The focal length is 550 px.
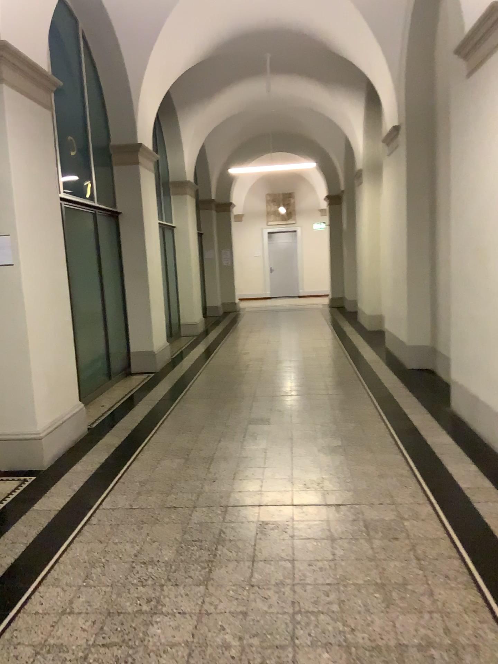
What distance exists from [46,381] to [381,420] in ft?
9.20

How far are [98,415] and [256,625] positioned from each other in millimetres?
3015

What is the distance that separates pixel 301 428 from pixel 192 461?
3.55 feet

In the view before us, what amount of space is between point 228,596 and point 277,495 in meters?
1.04

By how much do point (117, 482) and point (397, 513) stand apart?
1.86 m

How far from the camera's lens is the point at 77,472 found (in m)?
4.02

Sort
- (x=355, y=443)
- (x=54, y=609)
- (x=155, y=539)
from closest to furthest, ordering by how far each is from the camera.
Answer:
(x=54, y=609)
(x=155, y=539)
(x=355, y=443)

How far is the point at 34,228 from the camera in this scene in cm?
414

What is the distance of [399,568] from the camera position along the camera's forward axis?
2.60m

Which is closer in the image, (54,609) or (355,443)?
(54,609)

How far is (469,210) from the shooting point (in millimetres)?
4348

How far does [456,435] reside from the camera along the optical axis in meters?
4.27

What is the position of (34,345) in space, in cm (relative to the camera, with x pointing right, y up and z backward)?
(-160, -15, -413)

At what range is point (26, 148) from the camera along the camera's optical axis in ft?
13.3

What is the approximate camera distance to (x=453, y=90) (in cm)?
489

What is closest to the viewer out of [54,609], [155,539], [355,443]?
[54,609]

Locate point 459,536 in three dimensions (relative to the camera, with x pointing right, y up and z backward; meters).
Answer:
(1.08, -1.09, -2.83)

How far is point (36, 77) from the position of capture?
4215mm

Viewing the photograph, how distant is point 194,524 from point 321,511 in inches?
29.0

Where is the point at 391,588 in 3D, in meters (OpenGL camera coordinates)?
(0.64, -1.17, -2.44)

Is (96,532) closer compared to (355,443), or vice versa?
(96,532)

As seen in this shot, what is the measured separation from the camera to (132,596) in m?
2.49
